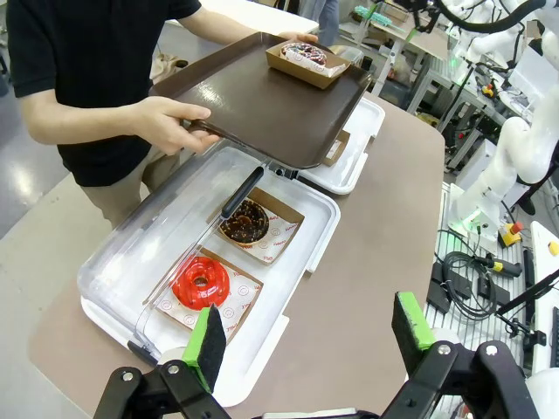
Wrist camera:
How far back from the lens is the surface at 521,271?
That's 86.5 cm.
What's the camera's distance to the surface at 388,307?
Estimated at 56.6 cm.
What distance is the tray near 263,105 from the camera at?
Depth: 51.8 cm.
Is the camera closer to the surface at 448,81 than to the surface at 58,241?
No.
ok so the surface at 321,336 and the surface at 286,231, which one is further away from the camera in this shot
I'd go with the surface at 286,231.
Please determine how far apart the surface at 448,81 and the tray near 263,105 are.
I get 205.2 cm.
